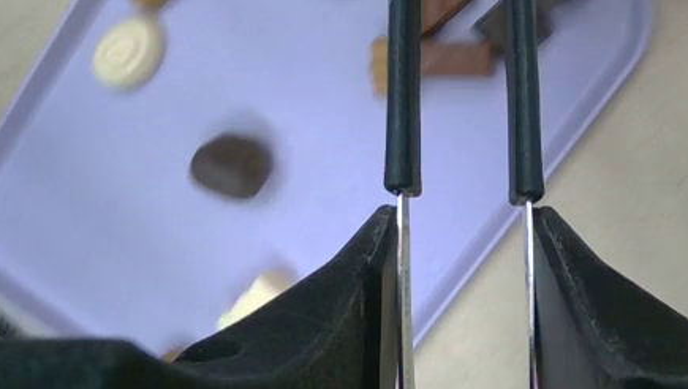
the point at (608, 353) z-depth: 6.9 centimeters
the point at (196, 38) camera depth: 33.4 centimeters
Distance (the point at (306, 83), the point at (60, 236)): 14.7 centimeters
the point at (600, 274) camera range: 9.8 centimeters
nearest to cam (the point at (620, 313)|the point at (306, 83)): the point at (620, 313)
